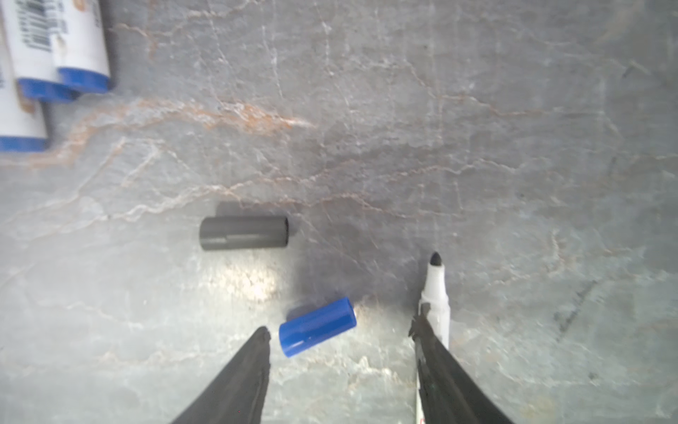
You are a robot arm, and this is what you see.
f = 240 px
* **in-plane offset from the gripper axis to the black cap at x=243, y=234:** 3.9 cm left, then 3.4 cm up
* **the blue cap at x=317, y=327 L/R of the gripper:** left
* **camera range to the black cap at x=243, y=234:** 9.7 cm
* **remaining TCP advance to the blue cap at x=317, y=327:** 1.0 cm
